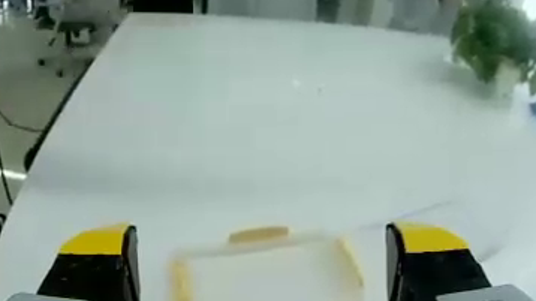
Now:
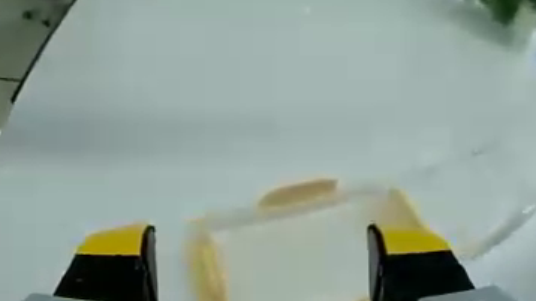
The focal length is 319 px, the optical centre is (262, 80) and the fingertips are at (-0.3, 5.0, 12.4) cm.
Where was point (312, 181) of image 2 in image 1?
[268, 227]
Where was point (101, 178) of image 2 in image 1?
[106, 216]
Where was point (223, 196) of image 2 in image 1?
[200, 233]
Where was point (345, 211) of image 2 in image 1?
[297, 252]
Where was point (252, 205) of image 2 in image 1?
[222, 241]
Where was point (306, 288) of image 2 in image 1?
out of view
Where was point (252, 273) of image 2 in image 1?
[218, 291]
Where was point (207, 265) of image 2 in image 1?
[182, 281]
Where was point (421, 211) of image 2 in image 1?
[364, 256]
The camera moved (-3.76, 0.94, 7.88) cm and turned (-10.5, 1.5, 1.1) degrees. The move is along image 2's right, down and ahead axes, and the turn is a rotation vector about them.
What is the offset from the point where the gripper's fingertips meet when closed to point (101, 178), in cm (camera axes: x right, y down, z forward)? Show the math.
Match in image 1: (106, 216)
Lens distortion: too large to triangulate
Estimated depth: about 24.8 cm
Right of the camera: about -14.3 cm
Down from the camera: about 8.7 cm
Offset = (right, down, depth) - fingertips = (-14.3, 8.7, 24.8) - (-0.3, 5.0, 12.4) = (-14.0, 3.7, 12.4) cm
Between the fingers? no
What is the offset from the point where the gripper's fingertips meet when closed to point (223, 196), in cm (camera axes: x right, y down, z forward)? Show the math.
Match in image 1: (200, 233)
Lens distortion: too large to triangulate
Estimated depth: about 25.3 cm
Right of the camera: about -3.2 cm
Down from the camera: about 9.7 cm
Offset = (right, down, depth) - fingertips = (-3.2, 9.7, 25.3) - (-0.3, 5.0, 12.4) = (-2.9, 4.7, 12.9) cm
Between the fingers? no
